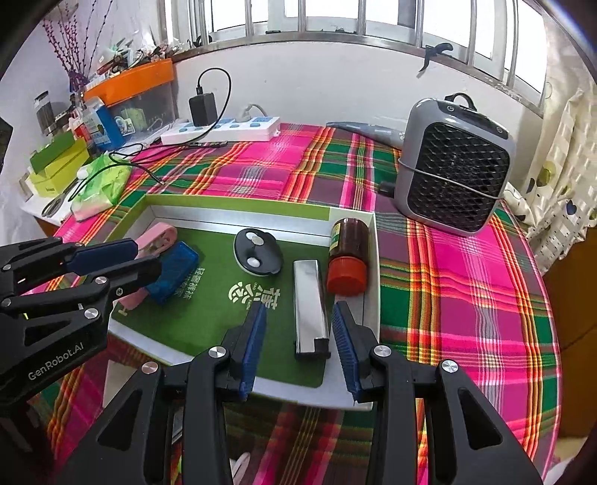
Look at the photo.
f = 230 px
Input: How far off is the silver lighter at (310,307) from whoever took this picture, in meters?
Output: 0.153
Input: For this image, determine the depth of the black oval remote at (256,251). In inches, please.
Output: 6.8
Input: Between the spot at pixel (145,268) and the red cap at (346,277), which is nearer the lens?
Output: spot at pixel (145,268)
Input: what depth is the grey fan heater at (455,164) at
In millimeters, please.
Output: 158
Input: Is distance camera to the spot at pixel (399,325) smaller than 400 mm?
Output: Yes.
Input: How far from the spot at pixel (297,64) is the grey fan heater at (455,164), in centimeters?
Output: 47.5
